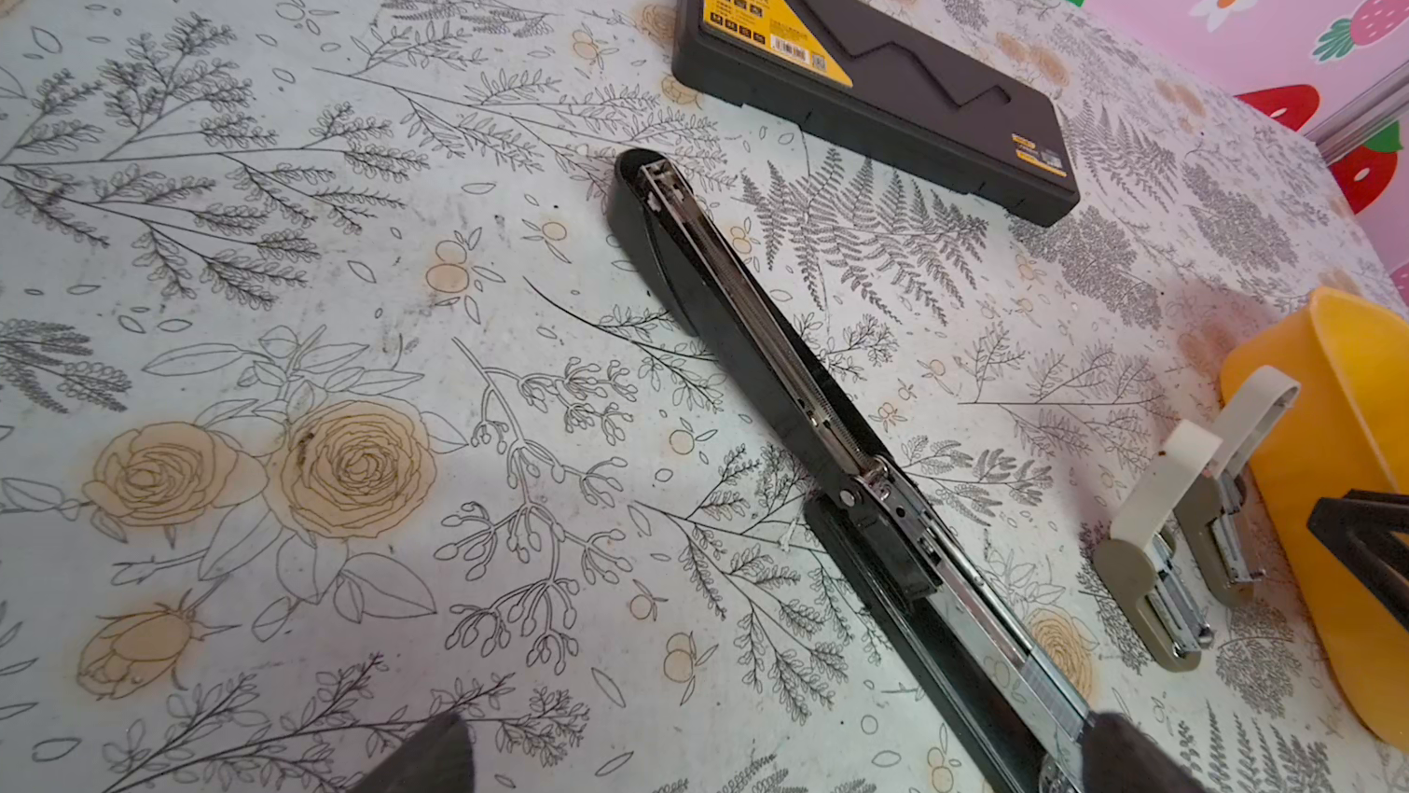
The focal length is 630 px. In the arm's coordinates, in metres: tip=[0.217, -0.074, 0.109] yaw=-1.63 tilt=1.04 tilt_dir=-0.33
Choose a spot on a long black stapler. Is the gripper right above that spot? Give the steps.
Long black stapler: at (786, 401)
Going straight down, the gripper lands at: (623, 762)
Error right in the picture ≈ 0.043 m
Error up in the picture ≈ 0.107 m
Picture right, in the arm's axes = (cos(yaw), sin(yaw)) = (cos(-1.63), sin(-1.63)) = (-0.059, -0.998)
Picture up, in the arm's axes = (-sin(yaw), cos(yaw)) = (0.998, -0.059)
Move = error right × picture right + error up × picture up = 0.043 × (-0.059, -0.998) + 0.107 × (0.998, -0.059) = (0.104, -0.049) m
New position = tip + move = (0.217, -0.074) + (0.104, -0.049) = (0.321, -0.123) m
Length of the move = √(0.104² + (-0.049)²) = 0.115 m
Lined up (within 0.02 m)? 0.115 ≥ 0.02, so no
